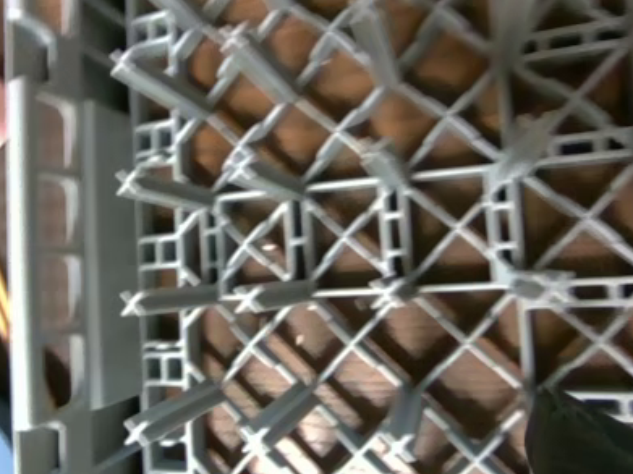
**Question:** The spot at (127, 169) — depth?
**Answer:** About 29.6 centimeters.

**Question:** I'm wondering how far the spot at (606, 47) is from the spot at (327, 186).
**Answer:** About 13.9 centimeters.

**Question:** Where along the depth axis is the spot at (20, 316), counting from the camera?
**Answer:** About 22.0 centimeters.

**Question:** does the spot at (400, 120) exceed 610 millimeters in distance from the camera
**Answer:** Nope.

